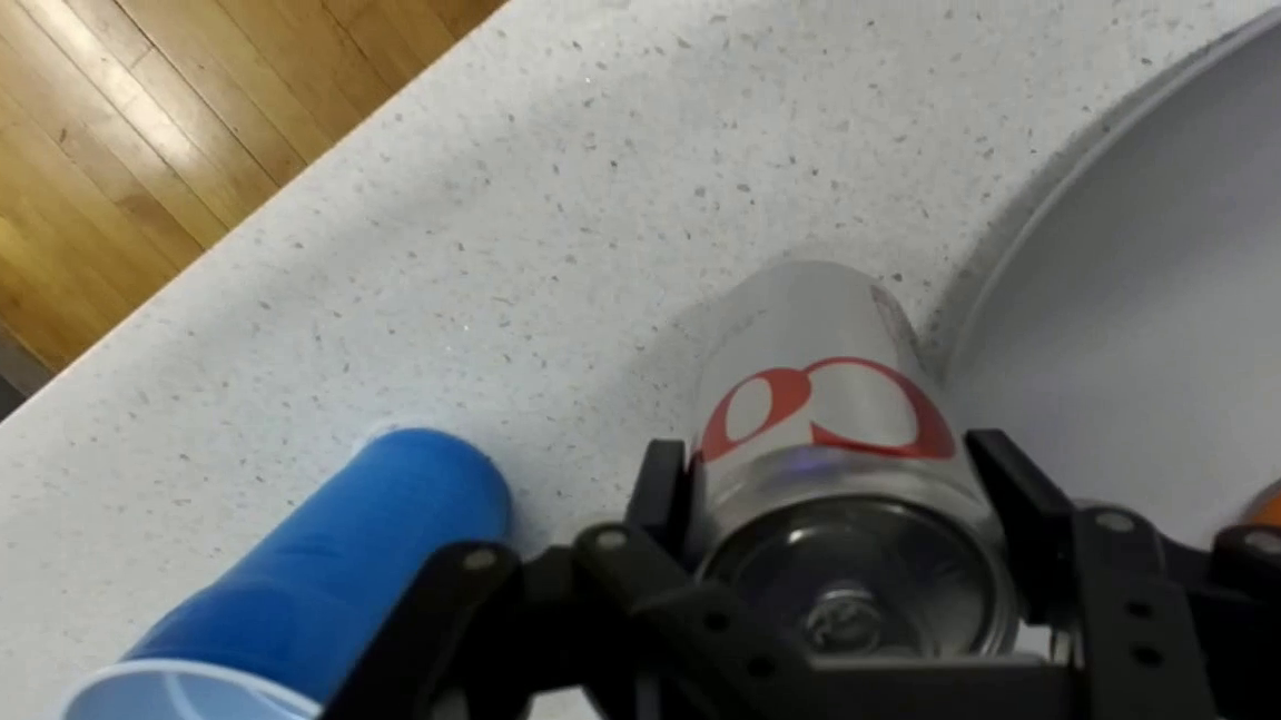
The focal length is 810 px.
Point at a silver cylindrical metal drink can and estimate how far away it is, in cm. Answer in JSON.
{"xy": [847, 532], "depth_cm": 13.3}
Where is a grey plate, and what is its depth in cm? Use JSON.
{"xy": [1163, 354], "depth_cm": 23.5}
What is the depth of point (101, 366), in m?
0.283
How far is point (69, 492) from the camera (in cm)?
31.5
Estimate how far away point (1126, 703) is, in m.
0.077
